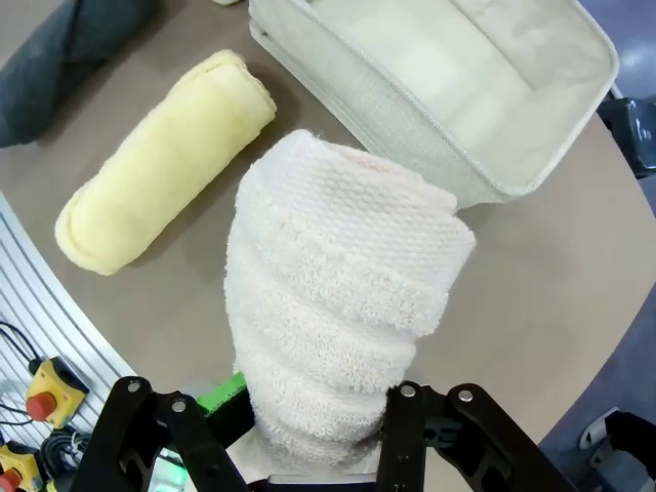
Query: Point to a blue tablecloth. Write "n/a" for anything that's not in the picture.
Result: n/a
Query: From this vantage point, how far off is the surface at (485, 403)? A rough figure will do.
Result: The range from the camera to the surface at (485, 403) is 100 mm.
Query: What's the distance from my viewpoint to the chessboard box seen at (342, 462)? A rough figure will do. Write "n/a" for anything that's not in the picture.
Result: n/a
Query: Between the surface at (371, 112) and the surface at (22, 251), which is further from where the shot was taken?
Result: Looking at the surface at (22, 251) and the surface at (371, 112), the one further back is the surface at (22, 251).
